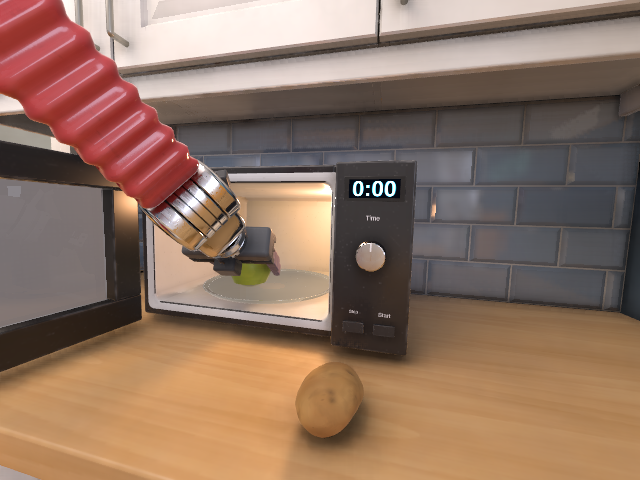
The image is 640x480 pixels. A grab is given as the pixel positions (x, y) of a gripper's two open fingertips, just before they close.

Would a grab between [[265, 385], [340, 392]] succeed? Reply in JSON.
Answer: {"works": false, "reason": "finger_hits_object"}

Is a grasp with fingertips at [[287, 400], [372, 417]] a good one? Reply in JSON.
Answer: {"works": true}

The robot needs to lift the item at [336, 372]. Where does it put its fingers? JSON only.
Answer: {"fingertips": [[293, 395], [371, 412]]}

